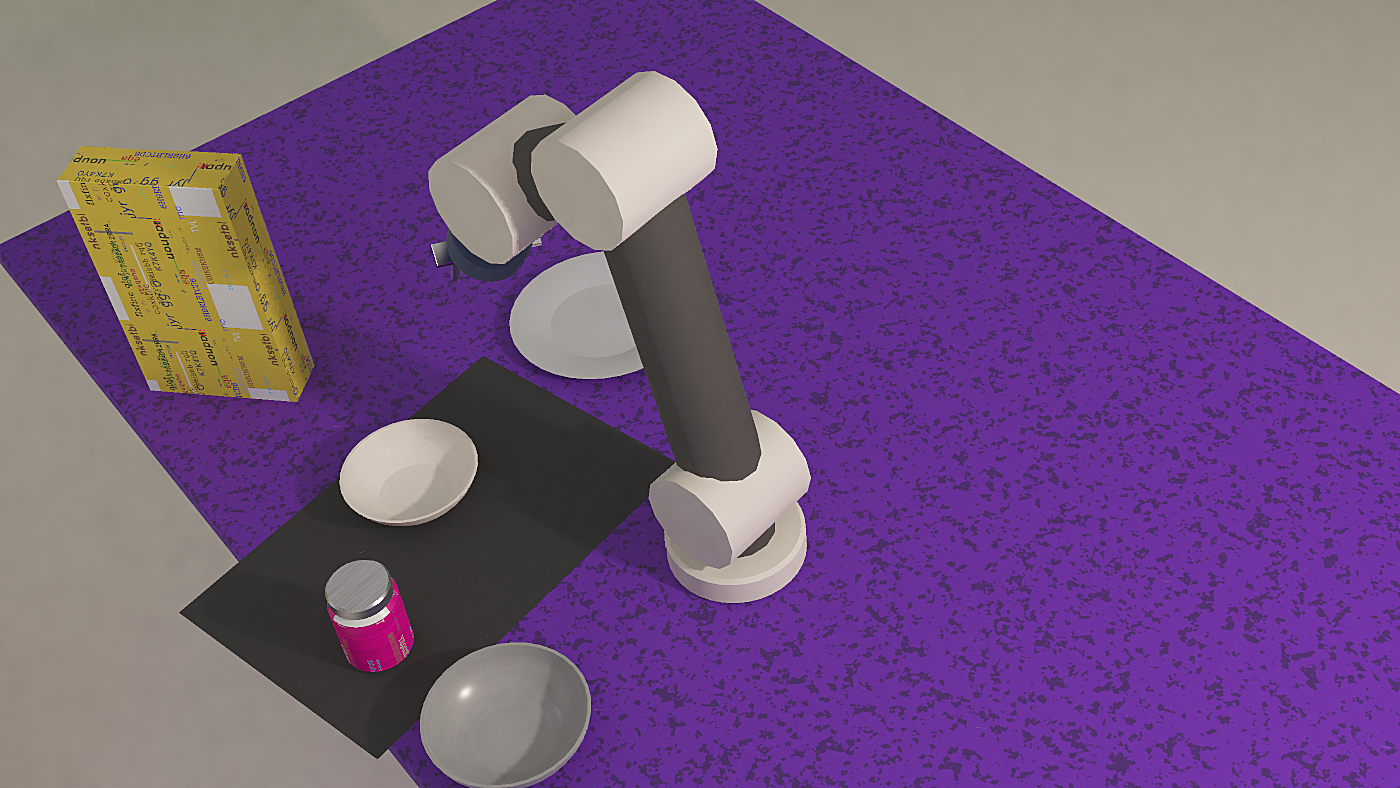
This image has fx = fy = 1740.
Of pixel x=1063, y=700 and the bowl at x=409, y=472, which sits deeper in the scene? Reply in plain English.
That would be the bowl at x=409, y=472.
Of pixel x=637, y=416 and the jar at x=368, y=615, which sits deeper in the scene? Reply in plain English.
That would be pixel x=637, y=416.
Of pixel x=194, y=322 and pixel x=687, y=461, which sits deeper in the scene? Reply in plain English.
That would be pixel x=194, y=322.
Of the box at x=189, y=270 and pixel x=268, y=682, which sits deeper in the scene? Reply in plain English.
That would be pixel x=268, y=682.
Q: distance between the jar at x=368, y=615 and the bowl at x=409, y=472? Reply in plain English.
It comes to 26cm.
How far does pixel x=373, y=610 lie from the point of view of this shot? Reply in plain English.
Estimated at 155cm.
